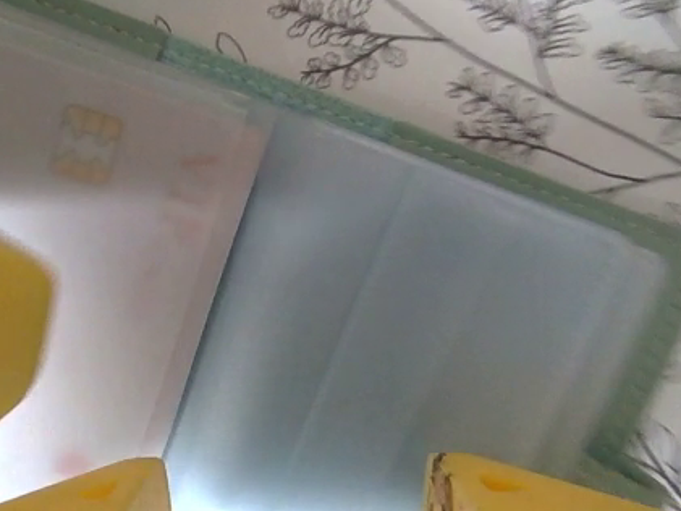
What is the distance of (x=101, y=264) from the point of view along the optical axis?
103mm

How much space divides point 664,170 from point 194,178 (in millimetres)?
80

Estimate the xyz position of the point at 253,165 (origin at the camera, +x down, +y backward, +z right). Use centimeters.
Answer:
(-1.5, -10.5, -1.5)

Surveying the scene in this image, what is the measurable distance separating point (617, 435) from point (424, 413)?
0.035 metres

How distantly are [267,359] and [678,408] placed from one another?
0.074 meters

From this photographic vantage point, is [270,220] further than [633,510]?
Yes

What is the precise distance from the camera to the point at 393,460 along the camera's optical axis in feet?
0.375

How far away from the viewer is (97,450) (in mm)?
107

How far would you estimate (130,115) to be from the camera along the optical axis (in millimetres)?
104

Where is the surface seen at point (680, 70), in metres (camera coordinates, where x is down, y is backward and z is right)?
(-0.031, -0.110, 0.057)

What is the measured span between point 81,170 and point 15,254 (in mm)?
47

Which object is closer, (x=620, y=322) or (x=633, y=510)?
(x=633, y=510)

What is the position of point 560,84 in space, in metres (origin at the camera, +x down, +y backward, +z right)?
(-0.029, -0.111, 0.038)

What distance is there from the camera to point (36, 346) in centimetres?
6.7

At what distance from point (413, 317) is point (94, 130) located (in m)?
0.064

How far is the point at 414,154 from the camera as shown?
0.370ft

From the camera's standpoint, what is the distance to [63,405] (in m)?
0.105

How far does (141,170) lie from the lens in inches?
4.02

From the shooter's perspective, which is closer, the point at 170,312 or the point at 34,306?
the point at 34,306

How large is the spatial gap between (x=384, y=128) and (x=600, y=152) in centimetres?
3.7

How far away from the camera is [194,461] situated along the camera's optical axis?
112 millimetres
